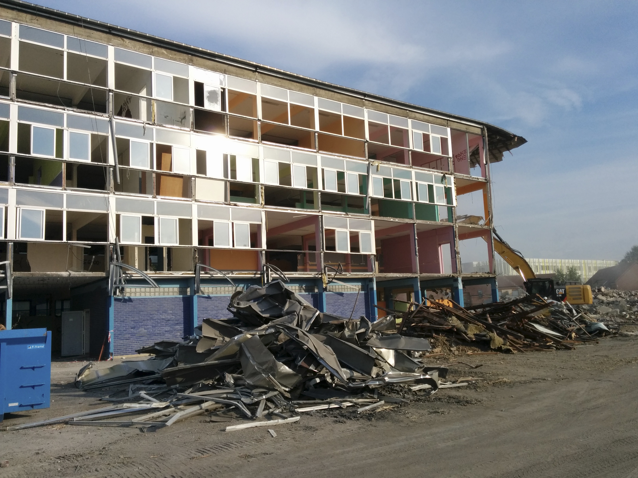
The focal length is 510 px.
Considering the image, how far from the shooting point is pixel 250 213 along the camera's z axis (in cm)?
2420

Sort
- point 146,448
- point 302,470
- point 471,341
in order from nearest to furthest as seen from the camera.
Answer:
point 302,470 → point 146,448 → point 471,341

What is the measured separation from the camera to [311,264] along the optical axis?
1168 inches

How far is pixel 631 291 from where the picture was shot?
199ft

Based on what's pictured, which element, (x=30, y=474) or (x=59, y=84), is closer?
(x=30, y=474)

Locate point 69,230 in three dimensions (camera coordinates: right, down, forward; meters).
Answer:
(-11.49, -0.38, 23.41)

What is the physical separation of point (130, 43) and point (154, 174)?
587 centimetres

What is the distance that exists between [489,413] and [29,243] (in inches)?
750

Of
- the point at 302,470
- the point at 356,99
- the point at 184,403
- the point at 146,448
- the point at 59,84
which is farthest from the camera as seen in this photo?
the point at 356,99

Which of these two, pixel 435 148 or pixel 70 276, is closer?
pixel 70 276

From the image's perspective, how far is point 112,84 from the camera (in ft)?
69.6

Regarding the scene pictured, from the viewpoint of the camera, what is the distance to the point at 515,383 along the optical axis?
11578 millimetres

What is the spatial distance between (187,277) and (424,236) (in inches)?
717

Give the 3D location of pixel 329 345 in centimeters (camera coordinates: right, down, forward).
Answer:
(22, 232, 1105)

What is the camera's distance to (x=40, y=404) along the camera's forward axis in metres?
9.20

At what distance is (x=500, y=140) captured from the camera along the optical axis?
122ft

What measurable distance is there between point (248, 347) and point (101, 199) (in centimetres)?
1264

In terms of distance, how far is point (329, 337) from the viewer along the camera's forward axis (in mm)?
11180

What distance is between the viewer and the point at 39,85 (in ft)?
72.2

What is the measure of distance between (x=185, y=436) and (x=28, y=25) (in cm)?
1882

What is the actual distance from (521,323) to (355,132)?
606 inches

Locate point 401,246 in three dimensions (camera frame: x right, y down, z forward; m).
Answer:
(5.79, 0.50, 35.88)
